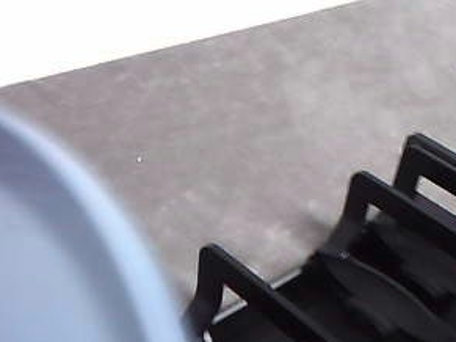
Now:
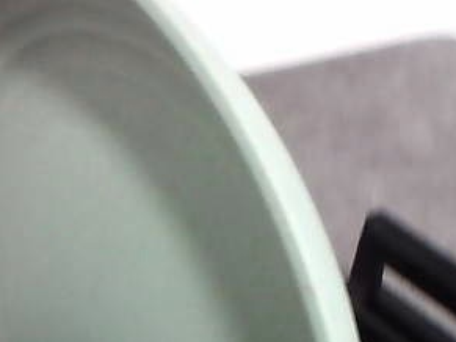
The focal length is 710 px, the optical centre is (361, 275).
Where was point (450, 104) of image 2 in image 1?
[445, 49]
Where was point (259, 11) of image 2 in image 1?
out of view
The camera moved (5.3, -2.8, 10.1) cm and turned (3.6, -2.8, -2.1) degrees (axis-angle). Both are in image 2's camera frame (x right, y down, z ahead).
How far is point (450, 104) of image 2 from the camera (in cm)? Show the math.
Same point in image 1: (445, 49)
Lens distortion: small
Without the rotation = (445, 49) rotated by (-3.6, 2.8, 2.1) degrees = (486, 100)
Disparity in x = 486 - 450 = 36 px
Pixels from centre = 486 - 361 = 125 px
Depth = (focal length · move right - pixels from centre · move ahead) / disparity = (710 · 5.3 - 125 · 10.1) / 36 = (3763 - 1262.5) / 36 = 2500.5 / 36 = 69.5 cm
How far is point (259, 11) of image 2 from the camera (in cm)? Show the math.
Same point in image 1: out of view, so can't triangulate
Estimated depth ≈ 64.6 cm
